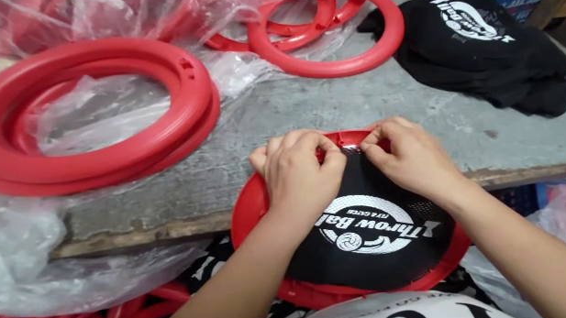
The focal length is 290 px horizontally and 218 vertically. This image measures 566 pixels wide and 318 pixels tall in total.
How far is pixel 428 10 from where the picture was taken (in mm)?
437

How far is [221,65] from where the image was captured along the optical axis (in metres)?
0.518

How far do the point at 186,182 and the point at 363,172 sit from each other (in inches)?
9.44

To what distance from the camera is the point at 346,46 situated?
1.732 feet

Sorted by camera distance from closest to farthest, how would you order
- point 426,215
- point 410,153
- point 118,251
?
point 410,153, point 426,215, point 118,251

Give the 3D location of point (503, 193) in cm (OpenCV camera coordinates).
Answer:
(62.8, 13.5, 73.4)

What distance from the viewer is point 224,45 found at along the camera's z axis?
0.562 meters

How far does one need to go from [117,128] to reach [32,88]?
0.452 feet

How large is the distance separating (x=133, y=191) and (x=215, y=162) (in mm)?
112

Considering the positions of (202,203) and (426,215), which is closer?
(426,215)

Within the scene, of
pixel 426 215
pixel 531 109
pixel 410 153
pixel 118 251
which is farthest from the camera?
pixel 118 251

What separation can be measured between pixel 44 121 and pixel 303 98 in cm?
37.3

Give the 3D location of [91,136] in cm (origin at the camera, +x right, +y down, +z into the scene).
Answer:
(-27.0, -4.6, 48.3)

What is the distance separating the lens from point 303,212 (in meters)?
0.274

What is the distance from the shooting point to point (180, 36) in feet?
1.604

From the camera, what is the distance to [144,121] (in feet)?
1.554

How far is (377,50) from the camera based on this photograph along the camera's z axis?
1.556 feet

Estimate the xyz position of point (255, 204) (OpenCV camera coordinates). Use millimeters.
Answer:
(-28, 69, 354)

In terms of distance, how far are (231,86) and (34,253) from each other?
0.363 meters

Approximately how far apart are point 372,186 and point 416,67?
0.969 ft

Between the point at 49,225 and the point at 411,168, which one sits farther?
the point at 49,225

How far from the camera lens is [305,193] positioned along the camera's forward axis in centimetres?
27.4
